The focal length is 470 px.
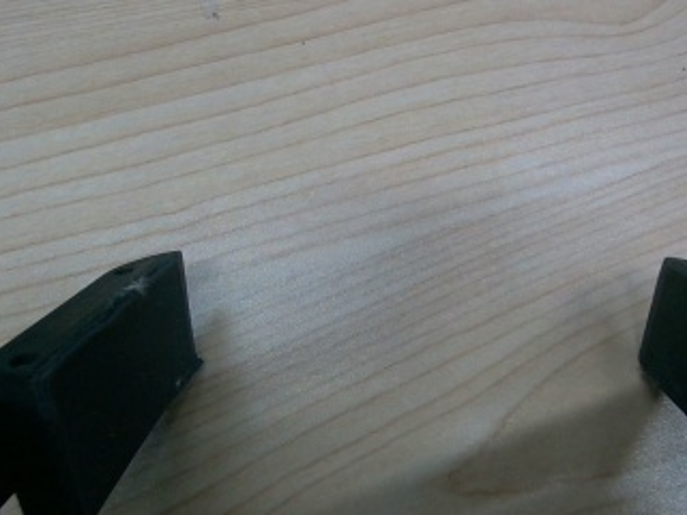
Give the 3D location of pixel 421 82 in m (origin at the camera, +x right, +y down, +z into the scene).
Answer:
(0.022, -0.050, 0.132)

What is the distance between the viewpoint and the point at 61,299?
0.368 ft

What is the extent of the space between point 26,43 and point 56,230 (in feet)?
0.229

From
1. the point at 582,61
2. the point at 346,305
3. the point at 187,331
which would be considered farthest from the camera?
the point at 582,61

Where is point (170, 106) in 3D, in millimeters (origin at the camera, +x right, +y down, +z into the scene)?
(-48, -43, 134)

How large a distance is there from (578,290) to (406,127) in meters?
0.061

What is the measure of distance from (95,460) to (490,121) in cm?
11.5

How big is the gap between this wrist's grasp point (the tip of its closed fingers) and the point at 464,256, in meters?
0.015

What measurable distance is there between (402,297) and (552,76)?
0.262 ft

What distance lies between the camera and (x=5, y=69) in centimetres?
14.4

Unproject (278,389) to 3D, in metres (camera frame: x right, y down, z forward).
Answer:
(-0.014, 0.028, 0.101)

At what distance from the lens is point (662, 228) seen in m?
0.109

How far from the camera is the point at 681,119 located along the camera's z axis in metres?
0.121

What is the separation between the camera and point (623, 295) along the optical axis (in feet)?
0.340

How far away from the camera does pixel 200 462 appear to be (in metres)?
0.097

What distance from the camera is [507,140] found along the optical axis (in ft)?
0.400

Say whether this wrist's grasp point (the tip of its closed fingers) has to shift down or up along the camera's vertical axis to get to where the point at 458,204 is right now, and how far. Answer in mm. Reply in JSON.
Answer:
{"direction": "up", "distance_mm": 21}

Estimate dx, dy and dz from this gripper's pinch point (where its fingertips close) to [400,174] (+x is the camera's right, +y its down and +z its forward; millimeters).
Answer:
(-2, -29, 7)

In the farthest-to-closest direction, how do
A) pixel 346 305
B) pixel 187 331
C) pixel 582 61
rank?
pixel 582 61 → pixel 346 305 → pixel 187 331

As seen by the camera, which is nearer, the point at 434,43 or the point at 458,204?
the point at 458,204

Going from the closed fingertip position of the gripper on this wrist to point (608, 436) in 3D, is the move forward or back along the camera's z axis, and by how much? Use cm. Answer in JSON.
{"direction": "back", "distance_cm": 2.0}

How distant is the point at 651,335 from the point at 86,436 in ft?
0.307

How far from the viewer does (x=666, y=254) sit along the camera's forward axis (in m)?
0.107

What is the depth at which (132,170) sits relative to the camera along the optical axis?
4.96 inches

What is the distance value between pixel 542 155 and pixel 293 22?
0.086m

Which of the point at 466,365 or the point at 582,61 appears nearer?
the point at 466,365

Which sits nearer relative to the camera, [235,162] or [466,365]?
[466,365]
